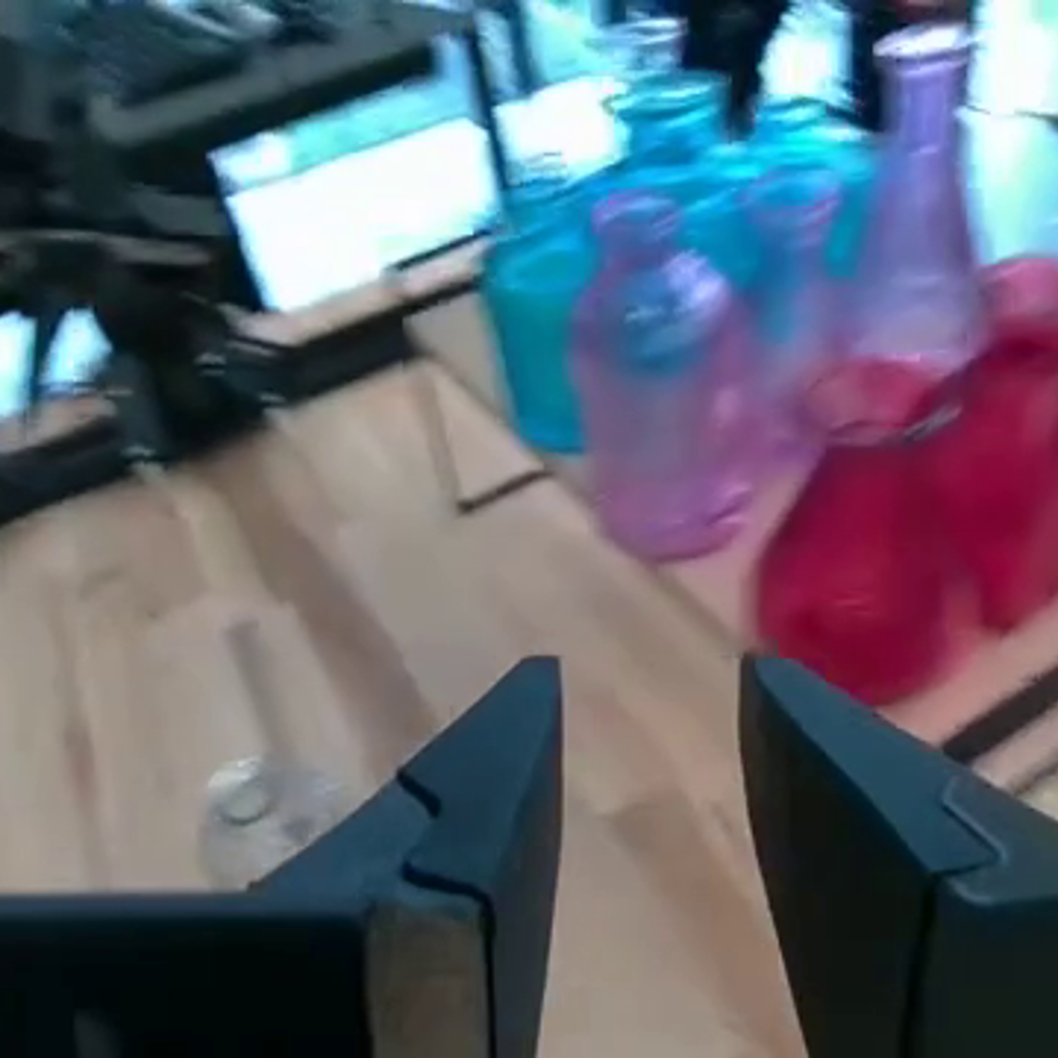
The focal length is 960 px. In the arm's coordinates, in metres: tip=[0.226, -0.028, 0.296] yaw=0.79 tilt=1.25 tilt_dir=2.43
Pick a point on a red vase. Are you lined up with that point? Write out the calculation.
Red vase: at (853, 577)
Spot straight below the gripper: below the picture
Offset right in the picture ~ 0.056 m
Offset up in the picture ~ 0.145 m
Picture right, in the arm's axes = (cos(yaw), sin(yaw)) = (cos(0.79), sin(0.79)) = (0.704, 0.710)
Picture up, in the arm's axes = (-sin(yaw), cos(yaw)) = (-0.710, 0.704)
Move = offset right * picture right + offset up * picture up = 0.056 * (0.704, 0.710) + 0.145 * (-0.710, 0.704) = (-0.064, 0.142) m
Target = tip + move = (0.226, -0.028) + (-0.064, 0.142) = (0.162, 0.114) m
Length of the move = sqrt((-0.064)**2 + 0.142**2) = 0.156 m
Lined up (within 0.02 m)? 0.156 >= 0.02, so no
